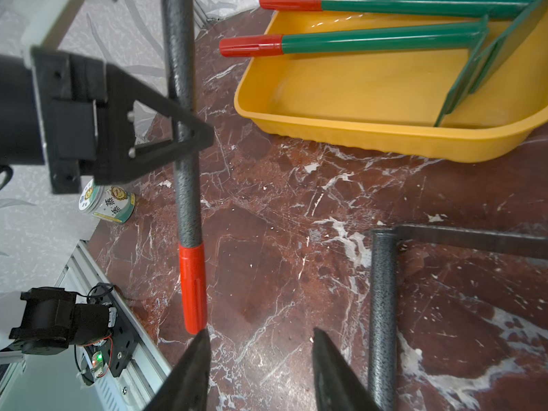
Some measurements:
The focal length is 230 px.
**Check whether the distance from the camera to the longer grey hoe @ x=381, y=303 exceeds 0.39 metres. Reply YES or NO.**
NO

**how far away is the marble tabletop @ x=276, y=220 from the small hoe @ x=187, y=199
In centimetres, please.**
That's roughly 16.1 centimetres.

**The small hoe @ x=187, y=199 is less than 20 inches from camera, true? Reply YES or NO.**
YES

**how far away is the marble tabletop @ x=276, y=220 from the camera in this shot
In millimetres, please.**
337 millimetres from the camera.

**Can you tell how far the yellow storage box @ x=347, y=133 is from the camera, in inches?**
About 10.6 inches from the camera.

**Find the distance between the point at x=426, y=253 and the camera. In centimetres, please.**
Somewhere near 24.2 centimetres.

